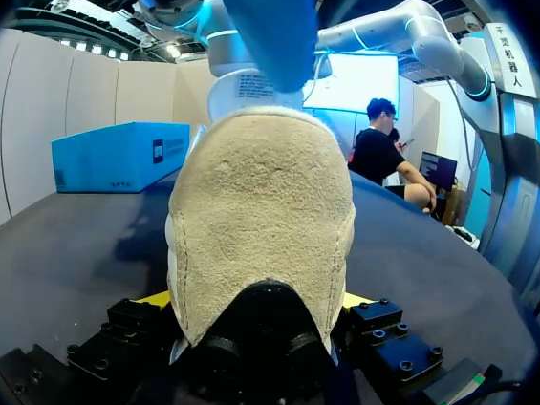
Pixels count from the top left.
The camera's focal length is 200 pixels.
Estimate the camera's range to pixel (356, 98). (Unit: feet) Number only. 5.2
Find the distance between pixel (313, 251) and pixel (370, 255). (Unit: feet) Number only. 0.6
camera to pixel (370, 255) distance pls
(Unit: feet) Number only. 0.7
